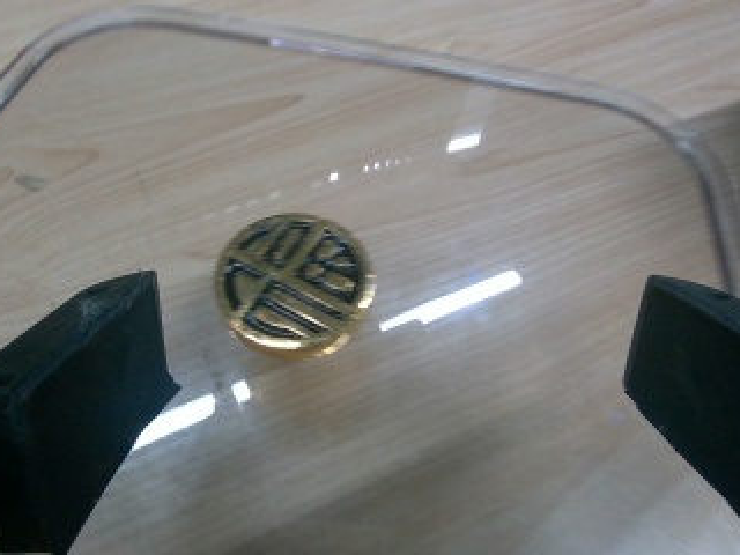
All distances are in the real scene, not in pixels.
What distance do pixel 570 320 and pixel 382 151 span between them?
0.080 metres

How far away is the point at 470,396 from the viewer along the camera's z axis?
0.129 metres

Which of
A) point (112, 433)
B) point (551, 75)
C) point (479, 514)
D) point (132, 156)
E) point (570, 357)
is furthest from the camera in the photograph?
point (551, 75)

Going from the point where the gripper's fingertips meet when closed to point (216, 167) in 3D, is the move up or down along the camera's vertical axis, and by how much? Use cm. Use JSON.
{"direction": "up", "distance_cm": 4.3}

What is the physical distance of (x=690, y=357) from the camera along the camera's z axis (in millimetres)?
75

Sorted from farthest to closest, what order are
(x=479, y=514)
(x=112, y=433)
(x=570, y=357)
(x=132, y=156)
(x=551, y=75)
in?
1. (x=551, y=75)
2. (x=132, y=156)
3. (x=570, y=357)
4. (x=479, y=514)
5. (x=112, y=433)

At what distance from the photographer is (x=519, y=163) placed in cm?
17.4

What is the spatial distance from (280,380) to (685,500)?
10.1 centimetres

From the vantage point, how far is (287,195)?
0.157 meters

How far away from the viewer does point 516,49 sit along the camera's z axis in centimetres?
20.9

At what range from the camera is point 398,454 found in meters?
0.120

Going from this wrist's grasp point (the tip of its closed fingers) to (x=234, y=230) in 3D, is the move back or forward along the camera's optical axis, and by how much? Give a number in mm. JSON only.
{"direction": "forward", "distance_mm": 35}

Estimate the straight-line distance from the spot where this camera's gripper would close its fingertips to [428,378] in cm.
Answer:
2.7

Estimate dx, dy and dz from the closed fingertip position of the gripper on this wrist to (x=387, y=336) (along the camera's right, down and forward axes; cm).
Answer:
(0.0, 0.8, 2.2)

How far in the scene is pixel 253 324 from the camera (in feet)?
0.322

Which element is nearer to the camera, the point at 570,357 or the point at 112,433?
the point at 112,433

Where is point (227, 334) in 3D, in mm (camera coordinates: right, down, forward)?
(-38, 15, 132)

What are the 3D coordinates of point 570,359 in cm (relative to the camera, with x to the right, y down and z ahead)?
(5.4, 2.2, 13.7)

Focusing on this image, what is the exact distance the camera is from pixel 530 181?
17.0 cm

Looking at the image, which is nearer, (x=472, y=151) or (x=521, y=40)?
(x=472, y=151)

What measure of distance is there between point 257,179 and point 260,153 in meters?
0.011

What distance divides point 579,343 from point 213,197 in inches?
4.54

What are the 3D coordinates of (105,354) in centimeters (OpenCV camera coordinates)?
(-3.8, 1.1, 6.9)

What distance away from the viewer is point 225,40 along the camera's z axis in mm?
196

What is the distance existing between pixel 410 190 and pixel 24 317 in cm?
11.7

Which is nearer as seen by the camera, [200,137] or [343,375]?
[343,375]
